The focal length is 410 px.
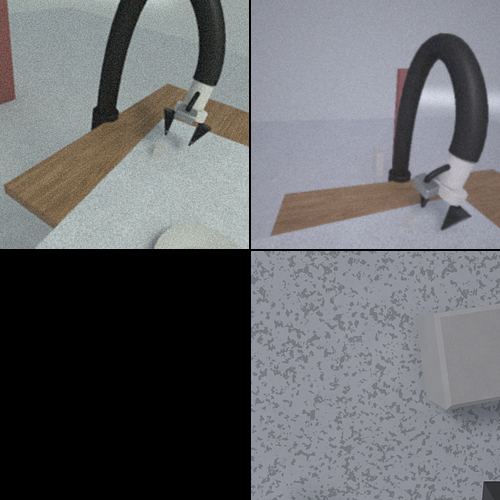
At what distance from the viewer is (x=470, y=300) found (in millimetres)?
142

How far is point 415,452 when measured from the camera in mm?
145

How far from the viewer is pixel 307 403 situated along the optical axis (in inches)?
5.44

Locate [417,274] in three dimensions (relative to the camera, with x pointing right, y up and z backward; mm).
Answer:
(14, 34, -139)

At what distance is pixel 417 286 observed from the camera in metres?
0.139

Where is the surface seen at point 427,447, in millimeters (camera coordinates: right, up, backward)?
(18, -25, -145)

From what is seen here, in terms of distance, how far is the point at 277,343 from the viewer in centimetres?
13.5

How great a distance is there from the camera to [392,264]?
5.41 inches

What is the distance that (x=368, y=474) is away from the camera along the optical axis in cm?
14.3

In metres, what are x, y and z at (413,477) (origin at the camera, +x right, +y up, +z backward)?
(0.013, -0.036, -0.146)

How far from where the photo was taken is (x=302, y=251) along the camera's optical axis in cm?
13.3

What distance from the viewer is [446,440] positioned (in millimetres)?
146
